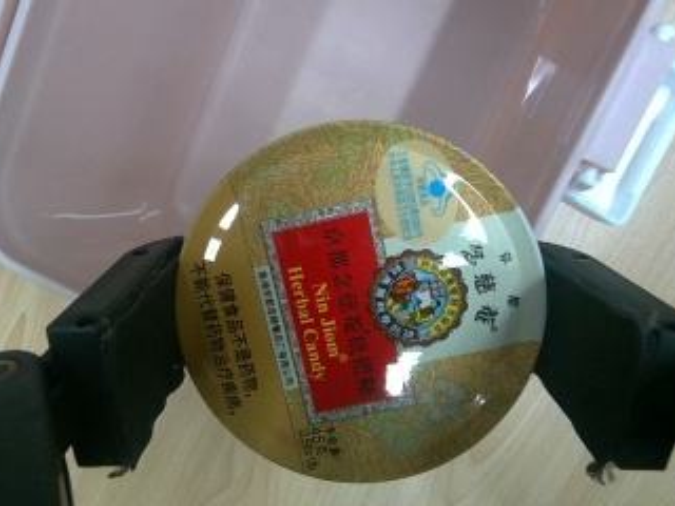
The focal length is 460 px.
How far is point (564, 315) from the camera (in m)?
0.083
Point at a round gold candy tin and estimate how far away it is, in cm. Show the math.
Pixel: (361, 289)
Edge pixels: (178, 301), (545, 301)
Apparent span = 545 - 178 = 367 px
Physical span ≈ 6.9 cm
Depth = focal length · physical span / apparent span = 460 · 6.9 / 367 = 8.6 cm
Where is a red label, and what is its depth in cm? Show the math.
Pixel: (328, 256)
Edge pixels: (320, 223), (362, 403)
Apparent span = √((362 - 320)² + (403 - 223)²) = 185 px
Physical span ≈ 3.5 cm
Depth = focal length · physical span / apparent span = 460 · 3.5 / 185 = 8.7 cm
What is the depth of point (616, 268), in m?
0.231
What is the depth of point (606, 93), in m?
0.108
